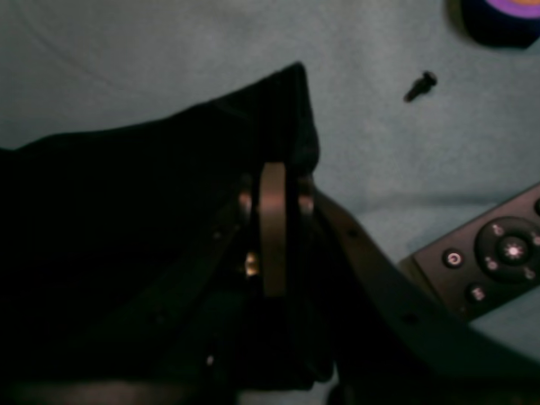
Less than 30 centimeters between the lens and the remote control at x=531, y=237? -> Yes.
Distance of pixel x=369, y=58 from the lens? -> Roughly 16.8 centimeters from the viewpoint.
what is distance of pixel x=529, y=211 to the camera -> Maybe 14.2 centimeters.
What distance is pixel x=77, y=128 from the camera at? -> I'd estimate 19.5 centimeters.
How far is pixel x=360, y=144 from me, looking through this camera? -> Approximately 16.4 centimeters.
Where along the depth axis is pixel x=450, y=77, counting from the camera? -> 16.0 centimeters from the camera.
So is pixel x=62, y=145 further from the camera than 10 centimeters, would you say? -> Yes.
Please give distance of pixel x=62, y=145 from the remote control at x=531, y=237. -> It comes to 24.7 centimeters.
